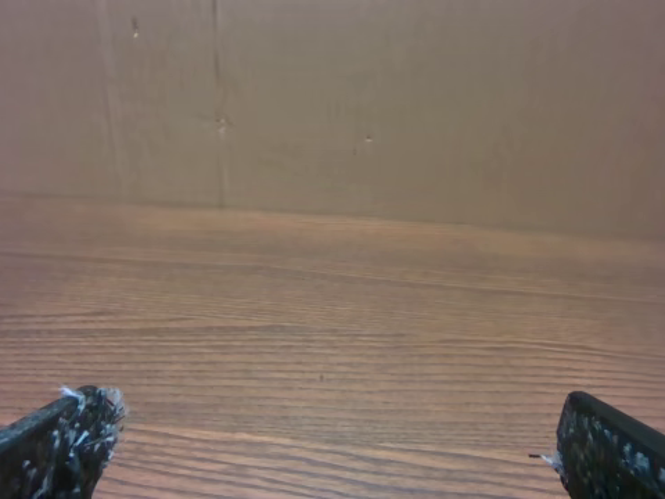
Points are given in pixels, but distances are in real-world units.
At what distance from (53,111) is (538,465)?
66.6 cm

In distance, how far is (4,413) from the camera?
12.02 inches

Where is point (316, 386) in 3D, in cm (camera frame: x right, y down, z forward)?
(-1.2, 10.3, 34.0)

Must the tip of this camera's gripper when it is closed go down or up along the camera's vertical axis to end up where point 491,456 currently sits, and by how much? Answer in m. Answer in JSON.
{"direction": "down", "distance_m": 0.101}

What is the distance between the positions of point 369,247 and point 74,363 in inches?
12.85

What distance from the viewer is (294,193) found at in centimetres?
61.9

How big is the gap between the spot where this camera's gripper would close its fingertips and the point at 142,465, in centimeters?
23.7

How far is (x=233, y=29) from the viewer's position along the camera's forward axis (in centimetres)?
53.5

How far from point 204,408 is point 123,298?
0.550 ft

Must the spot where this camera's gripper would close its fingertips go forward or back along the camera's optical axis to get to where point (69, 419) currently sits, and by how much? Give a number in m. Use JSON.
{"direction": "back", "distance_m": 0.017}

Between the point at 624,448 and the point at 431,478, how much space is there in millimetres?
231

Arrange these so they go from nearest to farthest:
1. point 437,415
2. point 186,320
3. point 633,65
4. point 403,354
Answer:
1. point 437,415
2. point 403,354
3. point 186,320
4. point 633,65

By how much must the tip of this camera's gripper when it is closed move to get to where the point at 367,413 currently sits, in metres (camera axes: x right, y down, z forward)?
(0.023, 0.082, 0.224)

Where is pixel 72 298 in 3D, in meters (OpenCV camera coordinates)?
(-0.243, 0.046, 0.425)

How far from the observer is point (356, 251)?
21.14 inches

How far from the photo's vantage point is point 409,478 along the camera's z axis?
0.902ft

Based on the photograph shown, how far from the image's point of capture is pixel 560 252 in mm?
560

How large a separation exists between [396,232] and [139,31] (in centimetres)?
40.2

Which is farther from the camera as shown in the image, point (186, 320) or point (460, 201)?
point (460, 201)

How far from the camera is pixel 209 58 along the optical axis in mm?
551

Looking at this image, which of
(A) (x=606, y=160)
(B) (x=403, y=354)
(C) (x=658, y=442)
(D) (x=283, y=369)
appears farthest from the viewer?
(A) (x=606, y=160)

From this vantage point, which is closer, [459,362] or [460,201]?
[459,362]

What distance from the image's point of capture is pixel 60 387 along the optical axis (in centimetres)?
32.7

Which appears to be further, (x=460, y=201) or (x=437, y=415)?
(x=460, y=201)

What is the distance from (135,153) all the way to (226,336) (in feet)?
1.144

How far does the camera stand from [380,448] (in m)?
0.294

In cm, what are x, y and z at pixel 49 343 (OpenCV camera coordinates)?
(-23.0, 7.6, 36.9)
